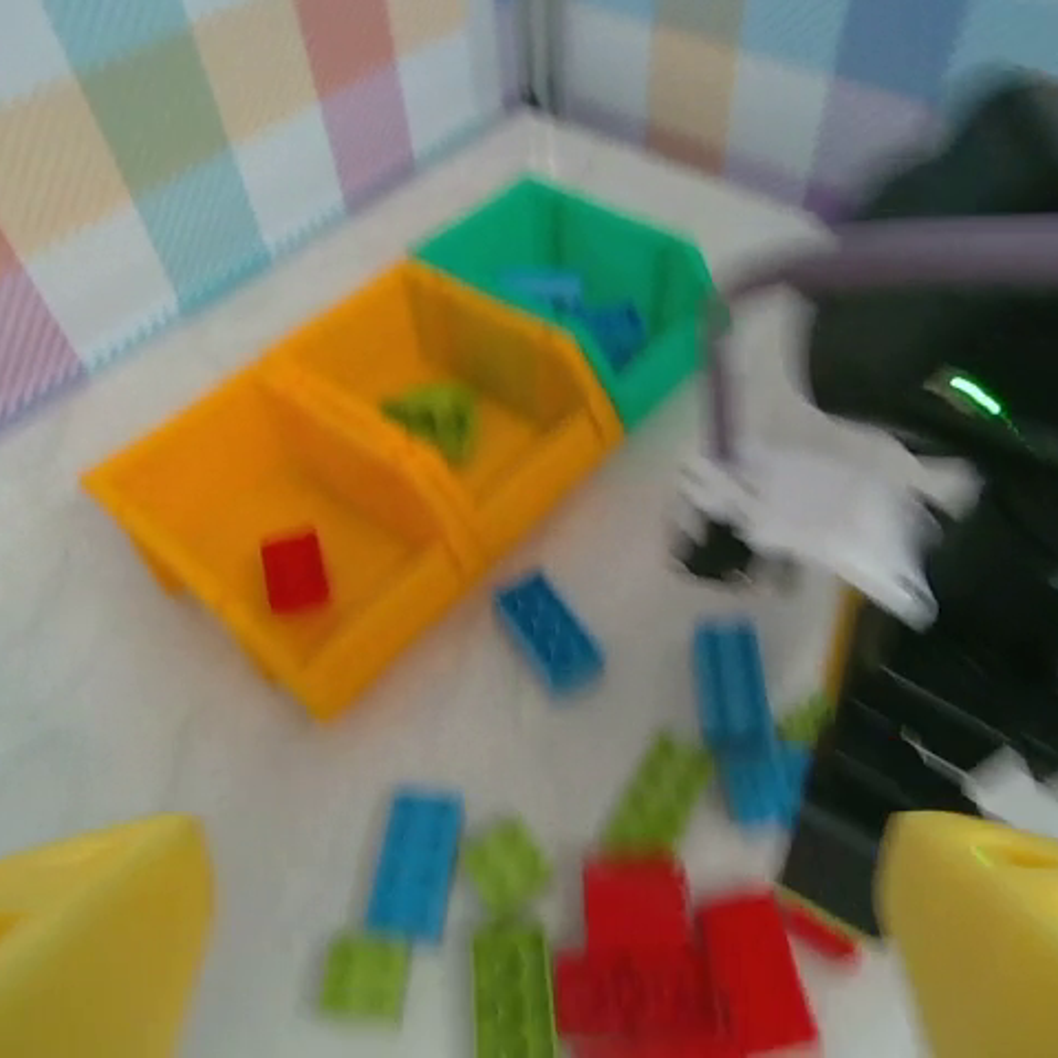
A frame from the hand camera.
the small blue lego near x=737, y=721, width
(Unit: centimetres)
3.4 cm.
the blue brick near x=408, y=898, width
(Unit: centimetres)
3.3 cm.
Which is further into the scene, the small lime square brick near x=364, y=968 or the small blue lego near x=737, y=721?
The small blue lego.
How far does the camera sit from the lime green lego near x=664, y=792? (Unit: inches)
15.8 in.
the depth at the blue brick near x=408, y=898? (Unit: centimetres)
36.9 cm.
